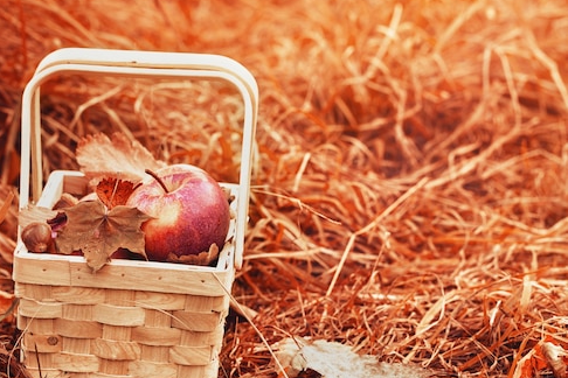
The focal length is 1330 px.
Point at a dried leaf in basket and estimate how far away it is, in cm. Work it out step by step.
Location: (101, 231)
Opposite edges: (57, 235), (140, 229)
Apparent span = sqrt((140 - 57)^2 + (235 - 229)^2) = 83 px
Real span: about 6.1 cm
Depth = focal length * real span / apparent span = 1330 * 6.1 / 83 = 97.7 cm
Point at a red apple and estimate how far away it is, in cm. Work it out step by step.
Location: (181, 211)
Opposite edges: (147, 172), (221, 249)
Apparent span = sqrt((221 - 147)^2 + (249 - 172)^2) = 107 px
Real span: about 8.0 cm
Depth = focal length * real span / apparent span = 1330 * 8.0 / 107 = 99.4 cm
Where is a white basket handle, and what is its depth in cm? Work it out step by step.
Location: (138, 69)
Opposite edges: (23, 97), (257, 111)
Apparent span = sqrt((257 - 23)^2 + (111 - 97)^2) = 234 px
Real span: about 17.4 cm
Depth = focal length * real span / apparent span = 1330 * 17.4 / 234 = 98.9 cm
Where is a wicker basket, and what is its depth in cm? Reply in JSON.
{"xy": [125, 300], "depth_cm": 97.5}
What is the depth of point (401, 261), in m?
1.26
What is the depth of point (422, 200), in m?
1.39
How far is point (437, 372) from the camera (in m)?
1.06
